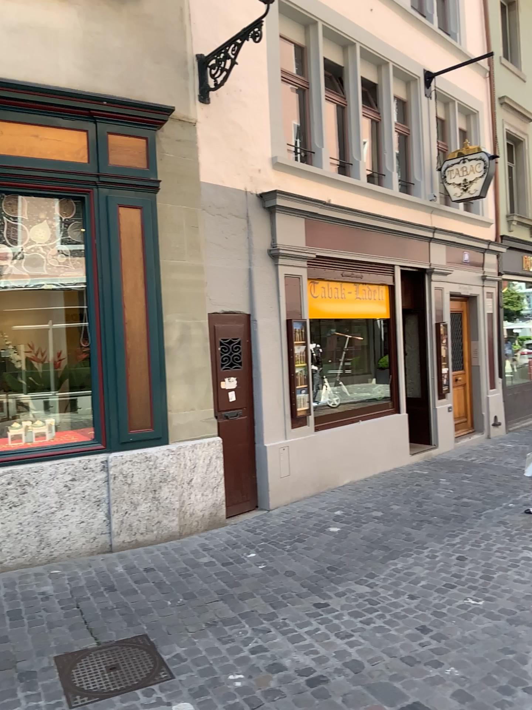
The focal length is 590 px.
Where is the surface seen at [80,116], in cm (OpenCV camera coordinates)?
(-145, -183, 459)

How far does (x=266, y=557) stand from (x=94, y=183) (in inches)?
125

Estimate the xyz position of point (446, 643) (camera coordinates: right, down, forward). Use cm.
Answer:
(95, 154, 315)

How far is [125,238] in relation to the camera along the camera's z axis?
15.9ft

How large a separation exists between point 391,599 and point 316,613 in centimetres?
50

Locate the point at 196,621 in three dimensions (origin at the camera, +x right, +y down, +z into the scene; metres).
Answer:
(-0.41, 1.57, 3.46)

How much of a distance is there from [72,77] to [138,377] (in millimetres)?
2448

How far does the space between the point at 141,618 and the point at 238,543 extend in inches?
51.6

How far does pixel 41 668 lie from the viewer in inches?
119

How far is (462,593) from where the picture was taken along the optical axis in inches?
147

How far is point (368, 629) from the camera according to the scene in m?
3.30

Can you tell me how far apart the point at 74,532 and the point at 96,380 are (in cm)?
119

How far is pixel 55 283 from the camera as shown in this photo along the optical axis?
15.5ft

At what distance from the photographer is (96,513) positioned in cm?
466

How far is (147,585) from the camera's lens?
13.1 feet

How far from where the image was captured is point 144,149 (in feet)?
16.3

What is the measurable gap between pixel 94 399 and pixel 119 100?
7.97 feet

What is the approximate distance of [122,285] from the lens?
15.7ft
